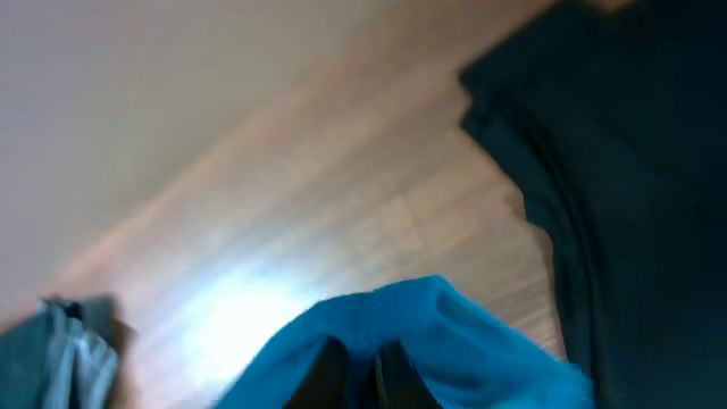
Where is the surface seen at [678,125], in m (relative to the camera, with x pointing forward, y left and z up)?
(0.415, -0.363, 0.088)

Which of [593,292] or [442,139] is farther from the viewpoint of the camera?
[442,139]

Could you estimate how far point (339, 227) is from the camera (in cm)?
56.3

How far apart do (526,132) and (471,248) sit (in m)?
0.165

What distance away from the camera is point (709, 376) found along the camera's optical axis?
0.367 m

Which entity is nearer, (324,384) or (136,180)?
(324,384)

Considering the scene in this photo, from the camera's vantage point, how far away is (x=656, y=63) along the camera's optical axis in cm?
43.7

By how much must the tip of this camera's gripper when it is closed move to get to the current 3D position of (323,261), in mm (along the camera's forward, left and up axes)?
(468, 56, -55)

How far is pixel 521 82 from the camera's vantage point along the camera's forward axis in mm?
494

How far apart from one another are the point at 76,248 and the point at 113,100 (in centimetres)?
43.0

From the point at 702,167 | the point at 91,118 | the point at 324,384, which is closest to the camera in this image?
the point at 324,384

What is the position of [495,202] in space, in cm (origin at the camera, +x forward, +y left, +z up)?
(48.2, -17.7, 0.0)

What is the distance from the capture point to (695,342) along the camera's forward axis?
37.6 centimetres

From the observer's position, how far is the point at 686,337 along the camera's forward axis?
380mm

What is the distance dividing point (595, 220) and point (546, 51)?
0.765 feet

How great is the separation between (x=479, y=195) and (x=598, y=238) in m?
0.143

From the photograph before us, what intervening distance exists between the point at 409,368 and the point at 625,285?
0.451 meters

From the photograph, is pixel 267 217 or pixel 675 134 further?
pixel 267 217

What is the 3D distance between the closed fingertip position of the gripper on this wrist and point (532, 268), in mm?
416

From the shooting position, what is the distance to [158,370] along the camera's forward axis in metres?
0.650

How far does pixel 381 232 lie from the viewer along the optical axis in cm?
53.5

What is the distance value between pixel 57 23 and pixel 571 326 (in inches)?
25.82

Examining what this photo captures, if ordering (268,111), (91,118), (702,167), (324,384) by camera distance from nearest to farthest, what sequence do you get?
1. (324,384)
2. (702,167)
3. (91,118)
4. (268,111)

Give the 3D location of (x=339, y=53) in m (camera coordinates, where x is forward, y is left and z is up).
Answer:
(0.623, 0.036, 0.253)

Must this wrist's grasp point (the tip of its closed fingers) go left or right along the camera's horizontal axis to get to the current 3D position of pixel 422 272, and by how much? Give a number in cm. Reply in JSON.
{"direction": "right", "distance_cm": 8.4}

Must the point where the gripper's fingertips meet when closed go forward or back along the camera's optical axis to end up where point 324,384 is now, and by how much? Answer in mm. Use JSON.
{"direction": "back", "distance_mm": 35}

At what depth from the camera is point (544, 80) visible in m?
0.483
